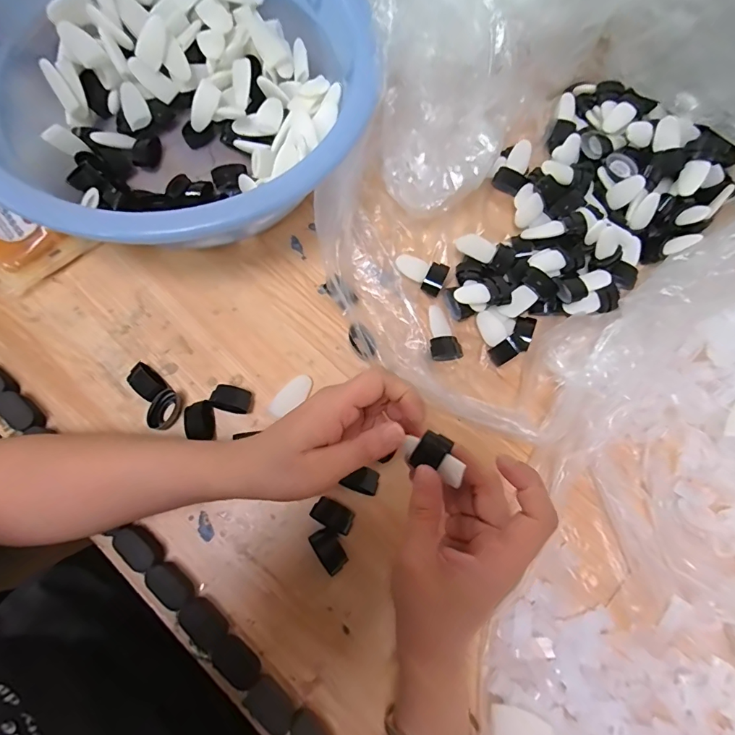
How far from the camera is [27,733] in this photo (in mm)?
230

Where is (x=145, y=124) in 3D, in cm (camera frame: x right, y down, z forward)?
(-22.1, -24.1, 41.9)

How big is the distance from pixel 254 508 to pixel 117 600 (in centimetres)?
18.8

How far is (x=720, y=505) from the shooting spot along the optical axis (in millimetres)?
369

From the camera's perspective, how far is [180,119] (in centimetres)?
44.1

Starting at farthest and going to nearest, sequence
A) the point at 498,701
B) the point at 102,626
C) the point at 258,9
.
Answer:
the point at 258,9 > the point at 102,626 > the point at 498,701

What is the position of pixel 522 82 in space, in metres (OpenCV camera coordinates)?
(0.158, -0.289, 0.429)

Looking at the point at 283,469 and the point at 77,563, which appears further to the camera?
the point at 77,563

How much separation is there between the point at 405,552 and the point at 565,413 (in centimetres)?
19.1

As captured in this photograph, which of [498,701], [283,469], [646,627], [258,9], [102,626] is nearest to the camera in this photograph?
[283,469]

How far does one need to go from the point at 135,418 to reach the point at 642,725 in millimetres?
470

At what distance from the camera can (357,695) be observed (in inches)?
12.59

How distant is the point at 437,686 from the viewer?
23.0 cm

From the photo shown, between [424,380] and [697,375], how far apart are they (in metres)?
0.249

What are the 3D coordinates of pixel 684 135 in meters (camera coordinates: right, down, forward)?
(0.303, -0.221, 0.403)

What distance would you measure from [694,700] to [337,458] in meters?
0.347

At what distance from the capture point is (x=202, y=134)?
435mm

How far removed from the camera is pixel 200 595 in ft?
1.073

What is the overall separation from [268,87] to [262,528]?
42.3cm

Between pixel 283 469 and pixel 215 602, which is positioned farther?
pixel 215 602

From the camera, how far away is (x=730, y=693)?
326mm

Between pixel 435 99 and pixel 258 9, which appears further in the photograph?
pixel 258 9

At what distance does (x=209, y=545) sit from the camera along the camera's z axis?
33.9 centimetres
